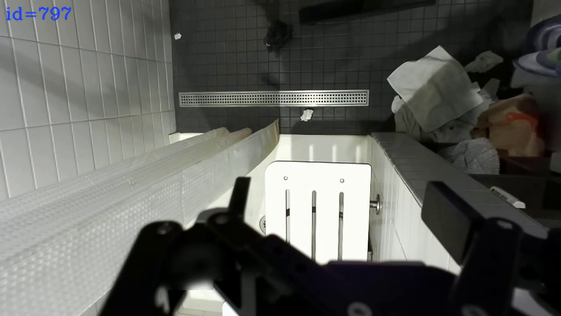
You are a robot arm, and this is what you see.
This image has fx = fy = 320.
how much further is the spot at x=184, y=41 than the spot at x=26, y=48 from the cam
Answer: About 0.70 metres
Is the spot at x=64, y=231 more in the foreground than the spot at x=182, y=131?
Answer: Yes
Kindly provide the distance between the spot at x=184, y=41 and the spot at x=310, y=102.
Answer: About 0.71 metres
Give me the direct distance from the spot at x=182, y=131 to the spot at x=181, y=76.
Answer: About 0.29 metres
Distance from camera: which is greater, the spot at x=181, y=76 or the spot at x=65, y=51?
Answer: The spot at x=181, y=76
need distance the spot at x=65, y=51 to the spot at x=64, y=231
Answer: About 0.86 metres
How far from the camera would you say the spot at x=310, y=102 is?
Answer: About 1.53 metres
